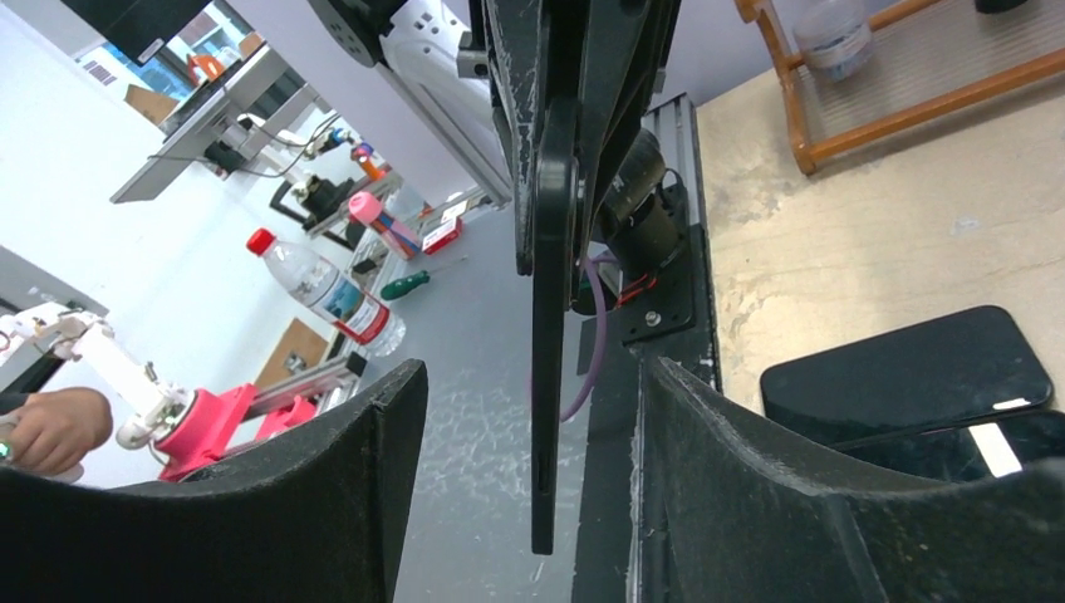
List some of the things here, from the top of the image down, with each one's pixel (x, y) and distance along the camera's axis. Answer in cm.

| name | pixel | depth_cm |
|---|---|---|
| clear plastic container | [834, 38] | 49.0 |
| wooden rack | [932, 59] | 47.1 |
| cardboard box | [156, 107] | 277.1 |
| pink bottle | [364, 207] | 82.9 |
| red box | [450, 230] | 86.4 |
| plastic water bottle | [308, 278] | 65.7 |
| green screwdriver | [400, 288] | 84.1 |
| black smartphone | [973, 364] | 30.5 |
| black smartphone | [1007, 445] | 27.3 |

